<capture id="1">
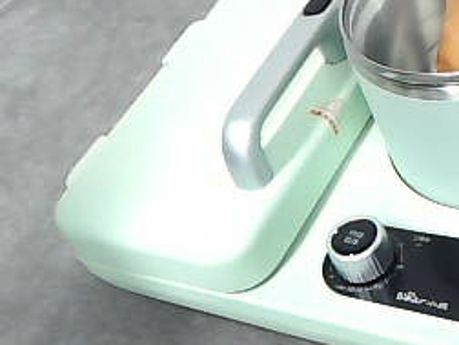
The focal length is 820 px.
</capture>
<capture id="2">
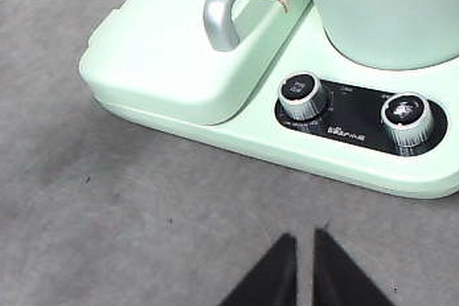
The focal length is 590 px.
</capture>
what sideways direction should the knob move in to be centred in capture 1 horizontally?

left

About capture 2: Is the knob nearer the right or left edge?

right

